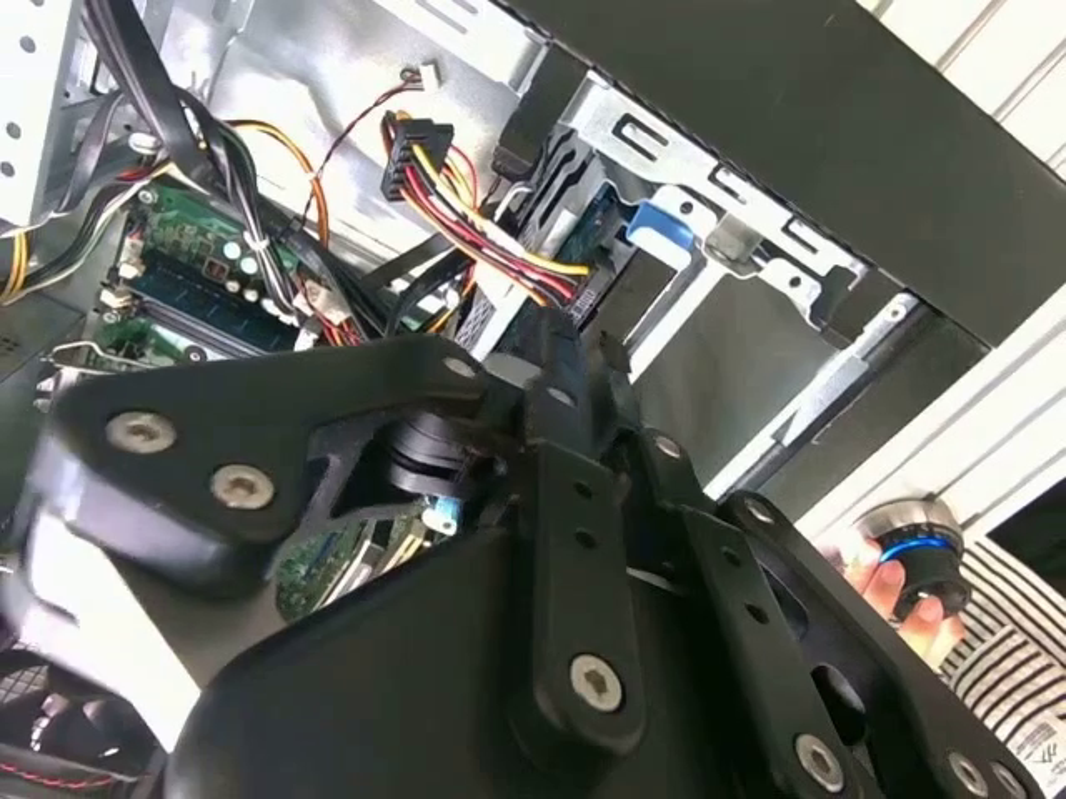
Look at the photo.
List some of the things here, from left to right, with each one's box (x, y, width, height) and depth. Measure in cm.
green motherboard: [115, 186, 183, 170], 31.8 cm
black power connector: [381, 113, 74, 88], 17.6 cm
multicolored wire bundle: [381, 113, 209, 193], 17.6 cm

